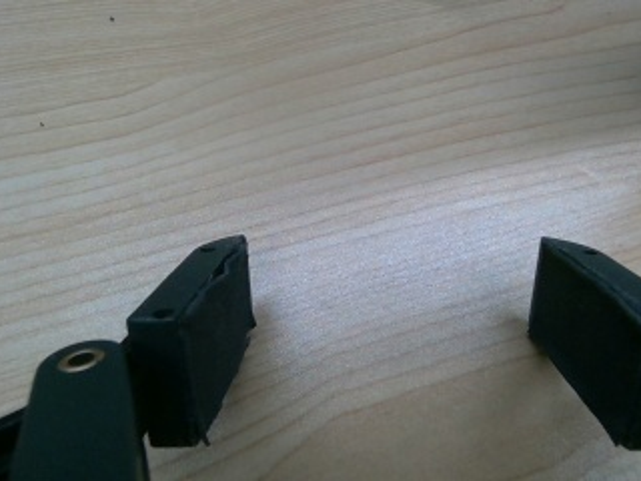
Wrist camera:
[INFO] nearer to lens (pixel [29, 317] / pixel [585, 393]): Pixel [585, 393].
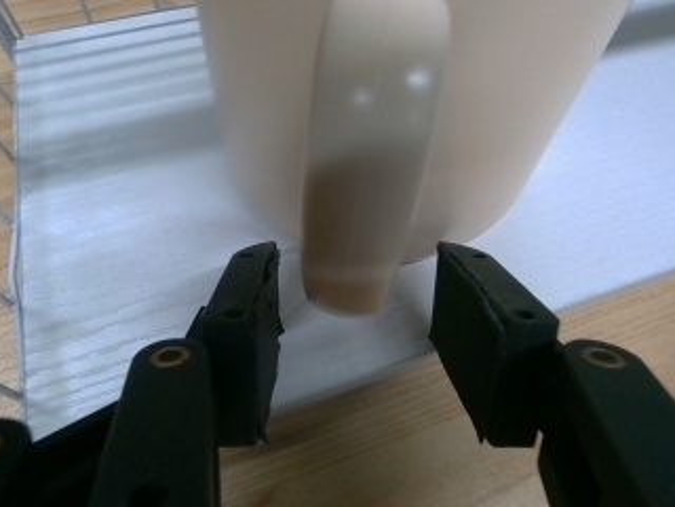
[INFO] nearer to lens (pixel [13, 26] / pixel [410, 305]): Pixel [410, 305].
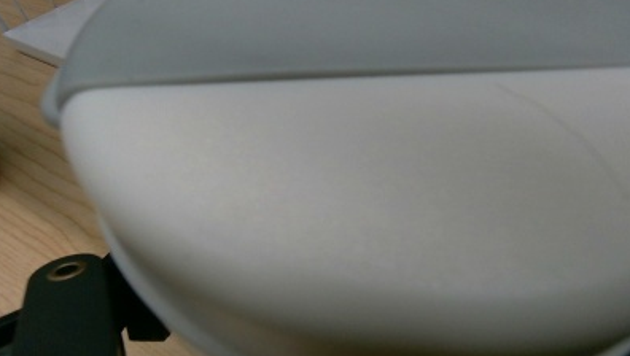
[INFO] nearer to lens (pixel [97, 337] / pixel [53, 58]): Pixel [97, 337].
